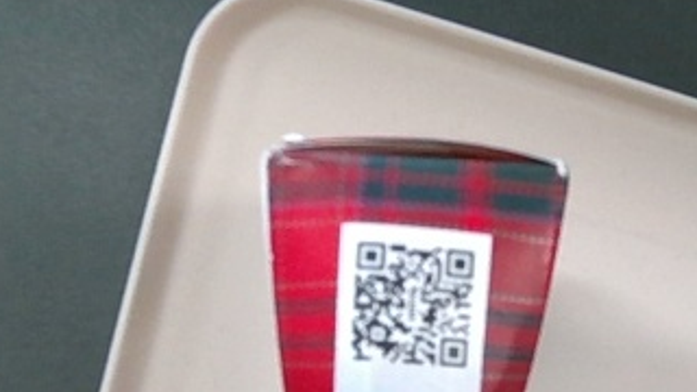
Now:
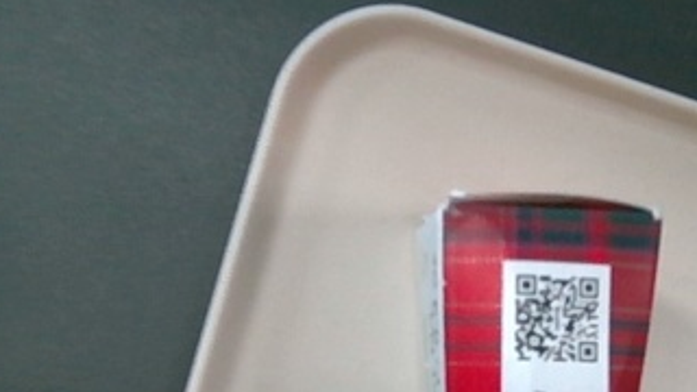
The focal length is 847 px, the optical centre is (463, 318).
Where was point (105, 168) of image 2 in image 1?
[35, 141]
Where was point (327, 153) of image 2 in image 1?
[234, 120]
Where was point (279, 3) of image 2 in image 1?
out of view
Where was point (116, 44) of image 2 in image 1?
[39, 30]
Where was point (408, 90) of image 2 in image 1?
[303, 62]
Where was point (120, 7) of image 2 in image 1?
out of view
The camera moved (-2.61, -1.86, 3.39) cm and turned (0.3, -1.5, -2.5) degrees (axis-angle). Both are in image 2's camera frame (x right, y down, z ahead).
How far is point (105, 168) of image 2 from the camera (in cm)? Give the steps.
Match in image 1: (35, 141)
Lens distortion: small
Corrected for the turn = (35, 141) rotated by (-0.3, 1.5, 2.5) degrees = (71, 130)
Parallax in y = 130 - 168 = -38 px
Pixels from centre = 130 - 318 = -188 px
Depth = (focal length * move down - pixels from centre * move ahead) / parallax = (847 * (-1.86) - (-188) * 3.39) / (-38) = (-1575.42 - (-637.32)) / (-38) = -938.1 / (-38) = 24.7 cm
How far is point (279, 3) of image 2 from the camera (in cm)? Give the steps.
Match in image 1: out of view, so can't triangulate
Depth ≈ 24.5 cm
